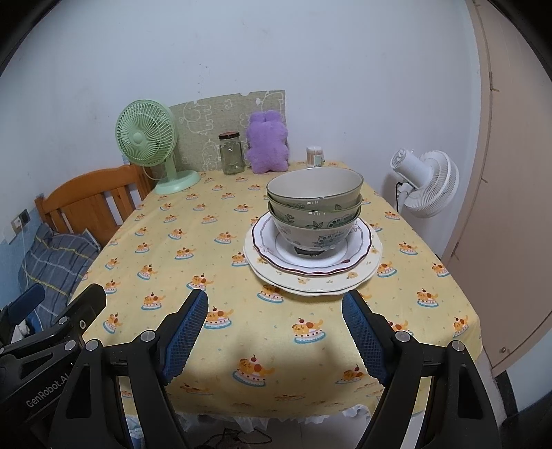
Calculate the distance from the cream plate at <310, 288> to the white fan at <425, 183>.
a. 48.0 cm b. 32.6 cm c. 70.5 cm
-> c
Is the white fan at <425, 183> farther from the camera than the point at <449, 308>, or is it the other way around?
a. the point at <449, 308> b. the white fan at <425, 183>
-> b
How far away does the cream plate at <310, 288> sit from the point where this was shot?
a. 24.4 cm b. 87.6 cm c. 46.3 cm
-> a
Distance from camera to the point at <424, 155>: does it exceed 100 cm?
a. No b. Yes
-> a
So how far away from us is the point at <409, 381> in this picture?
a. 9.9 cm b. 2.2 cm c. 1.1 cm d. 4.7 cm
-> d
